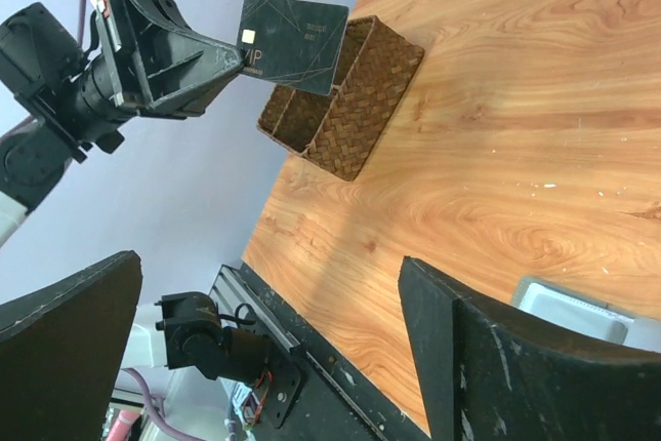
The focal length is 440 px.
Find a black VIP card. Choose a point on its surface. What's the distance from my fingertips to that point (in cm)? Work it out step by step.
Where the fingertips would meet: at (268, 263), depth ≈ 14.9 cm
Black VIP card: at (291, 30), depth ≈ 29.3 cm
Ahead = object depth − fingertip depth = 29.3 − 14.9 = 14.4 cm
Right of the fingertips ≈ 1.0 cm
Down from the fingertips ≈ -13.8 cm
Total distance = √(ahead² + right² + down²) = √(14.4² + 1.0² + (-13.8)²) = 20.0 cm
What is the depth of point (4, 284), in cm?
72.4
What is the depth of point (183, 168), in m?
0.794
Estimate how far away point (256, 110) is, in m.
0.822
